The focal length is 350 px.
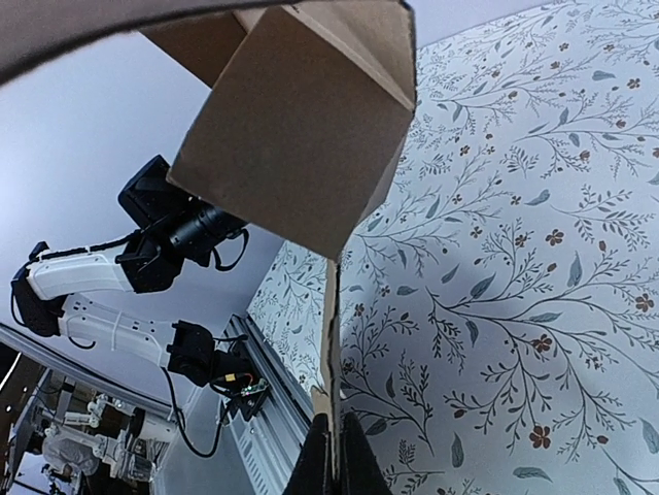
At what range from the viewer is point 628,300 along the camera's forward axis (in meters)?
0.191

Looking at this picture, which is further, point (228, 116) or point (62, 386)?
point (62, 386)

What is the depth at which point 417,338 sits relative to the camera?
0.345m

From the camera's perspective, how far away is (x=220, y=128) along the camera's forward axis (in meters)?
0.101

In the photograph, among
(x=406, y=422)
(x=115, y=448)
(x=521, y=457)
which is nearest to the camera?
(x=521, y=457)

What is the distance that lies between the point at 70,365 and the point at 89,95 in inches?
23.26

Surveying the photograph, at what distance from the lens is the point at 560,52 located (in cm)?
34.8

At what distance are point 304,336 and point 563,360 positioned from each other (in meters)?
0.369

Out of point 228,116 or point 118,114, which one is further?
point 118,114

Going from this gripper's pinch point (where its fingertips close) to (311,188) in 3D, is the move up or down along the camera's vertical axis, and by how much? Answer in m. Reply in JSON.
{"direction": "up", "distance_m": 0.073}

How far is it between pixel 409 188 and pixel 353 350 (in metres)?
0.236

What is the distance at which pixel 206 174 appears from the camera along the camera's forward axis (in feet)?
0.343

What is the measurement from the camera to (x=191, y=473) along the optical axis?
577 mm

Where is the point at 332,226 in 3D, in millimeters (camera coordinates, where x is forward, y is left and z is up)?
(137, 0, 8)

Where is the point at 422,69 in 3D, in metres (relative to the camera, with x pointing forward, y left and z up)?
(0.642, -0.187, 0.360)

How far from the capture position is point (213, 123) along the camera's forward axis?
9.9cm

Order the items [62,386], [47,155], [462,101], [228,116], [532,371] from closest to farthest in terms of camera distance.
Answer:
1. [228,116]
2. [532,371]
3. [462,101]
4. [47,155]
5. [62,386]

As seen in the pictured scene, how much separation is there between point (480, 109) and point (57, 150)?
78.3 cm

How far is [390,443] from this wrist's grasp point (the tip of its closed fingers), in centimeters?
25.4

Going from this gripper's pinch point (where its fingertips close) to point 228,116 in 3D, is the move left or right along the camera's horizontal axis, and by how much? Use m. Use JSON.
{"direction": "left", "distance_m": 0.033}

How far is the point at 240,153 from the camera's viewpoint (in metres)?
0.106

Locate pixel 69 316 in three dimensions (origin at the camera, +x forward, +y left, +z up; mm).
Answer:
(428, 401, -107)

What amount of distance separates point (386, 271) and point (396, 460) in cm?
22.9

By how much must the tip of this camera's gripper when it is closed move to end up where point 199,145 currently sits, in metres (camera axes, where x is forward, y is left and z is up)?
(0.007, 0.042, 0.083)

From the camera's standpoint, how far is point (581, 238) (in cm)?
24.6

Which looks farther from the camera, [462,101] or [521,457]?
[462,101]

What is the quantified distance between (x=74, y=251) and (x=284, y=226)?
427 mm
